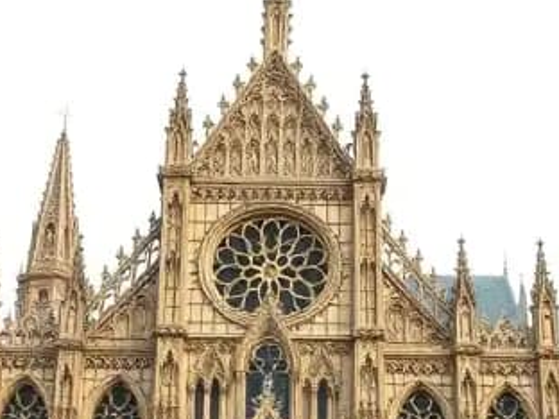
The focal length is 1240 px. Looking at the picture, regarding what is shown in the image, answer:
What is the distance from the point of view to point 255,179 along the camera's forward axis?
4410 cm

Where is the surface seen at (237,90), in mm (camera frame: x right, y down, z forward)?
(-1554, -4357, 45700)

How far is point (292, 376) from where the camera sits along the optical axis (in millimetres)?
40974

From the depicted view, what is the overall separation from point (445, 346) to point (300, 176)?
315 inches

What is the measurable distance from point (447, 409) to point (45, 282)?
27.8 metres

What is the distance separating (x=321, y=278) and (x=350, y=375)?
3841 mm

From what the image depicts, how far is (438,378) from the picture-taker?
41356 millimetres

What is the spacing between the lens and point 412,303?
42468 millimetres

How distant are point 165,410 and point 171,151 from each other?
9739 millimetres

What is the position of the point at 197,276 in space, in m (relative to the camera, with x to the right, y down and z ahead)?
(-2.81, 2.32, 42.54)

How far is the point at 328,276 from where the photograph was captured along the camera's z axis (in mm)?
42859

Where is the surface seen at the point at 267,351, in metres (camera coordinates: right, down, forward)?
(-0.40, 4.81, 41.59)

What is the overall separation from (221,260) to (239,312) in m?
2.16

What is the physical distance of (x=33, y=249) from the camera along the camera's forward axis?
2511 inches

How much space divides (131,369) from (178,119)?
9313 millimetres

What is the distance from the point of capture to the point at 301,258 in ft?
142

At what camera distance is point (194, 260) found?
4285 cm

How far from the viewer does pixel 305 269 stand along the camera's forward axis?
4317 centimetres
